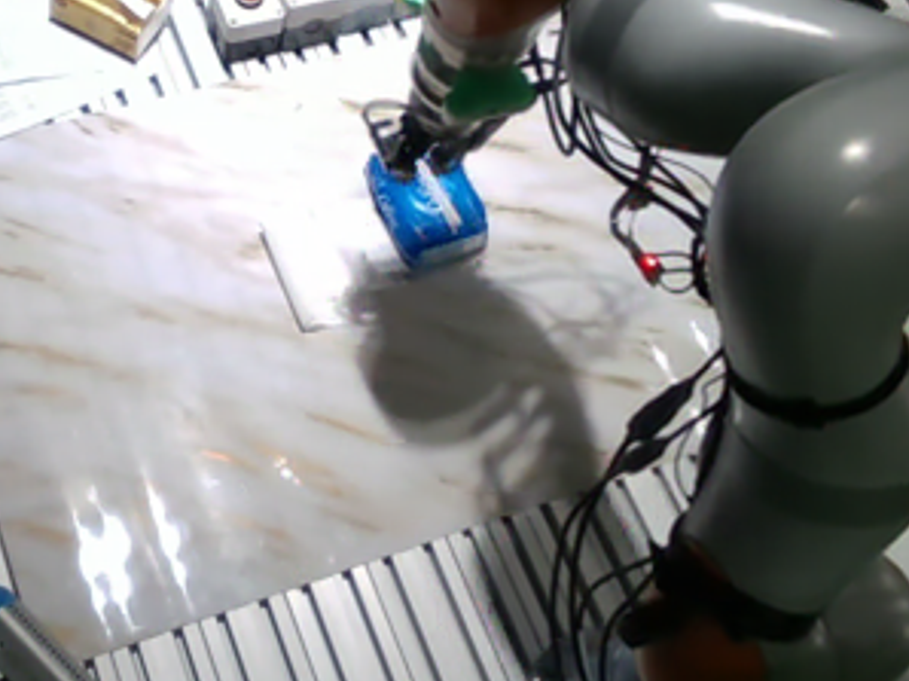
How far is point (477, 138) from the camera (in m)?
1.372
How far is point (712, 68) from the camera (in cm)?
86.9
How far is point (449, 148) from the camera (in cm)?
139.2
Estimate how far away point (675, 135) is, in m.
0.906
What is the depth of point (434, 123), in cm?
127.9
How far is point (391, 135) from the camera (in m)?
1.324
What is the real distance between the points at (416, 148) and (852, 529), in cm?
60.4
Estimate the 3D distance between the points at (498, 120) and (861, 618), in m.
0.580
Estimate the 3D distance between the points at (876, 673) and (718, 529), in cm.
16.7
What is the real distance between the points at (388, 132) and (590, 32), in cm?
40.5
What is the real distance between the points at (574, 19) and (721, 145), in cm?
13.0
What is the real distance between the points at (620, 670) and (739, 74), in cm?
43.4
